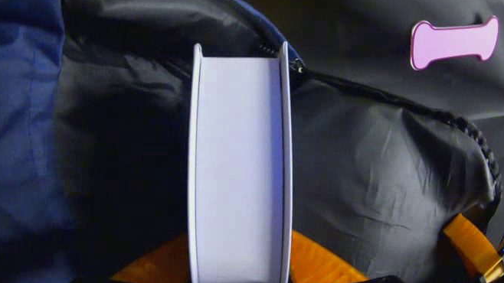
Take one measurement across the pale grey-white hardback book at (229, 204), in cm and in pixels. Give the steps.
Physical size ~ 4.1 cm
Edge pixels: (188, 204), (291, 204)
Size in pixels = 291 - 188 = 103 px
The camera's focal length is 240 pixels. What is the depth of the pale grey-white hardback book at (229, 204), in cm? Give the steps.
Depth = focal length * physical size / size in pixels = 240 * 4.1 / 103 = 9.6 cm
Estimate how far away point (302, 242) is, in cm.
11.6
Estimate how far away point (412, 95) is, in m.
0.539
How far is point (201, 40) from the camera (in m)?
0.151
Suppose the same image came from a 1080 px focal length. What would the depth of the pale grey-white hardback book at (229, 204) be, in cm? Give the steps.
Depth = focal length * physical size / size in pixels = 1080 * 4.1 / 103 = 43.0 cm
